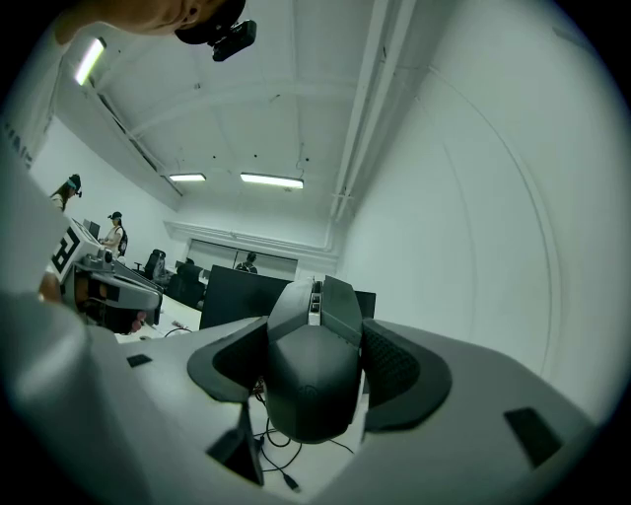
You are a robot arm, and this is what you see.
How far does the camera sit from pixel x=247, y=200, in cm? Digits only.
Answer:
372.0
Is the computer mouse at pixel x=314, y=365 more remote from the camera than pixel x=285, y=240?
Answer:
Nope
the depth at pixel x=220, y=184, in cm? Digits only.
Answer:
348.3
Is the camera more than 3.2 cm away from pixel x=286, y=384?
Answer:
Yep
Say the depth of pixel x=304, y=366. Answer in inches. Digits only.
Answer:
2.8
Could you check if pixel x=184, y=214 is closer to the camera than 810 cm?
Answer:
Yep
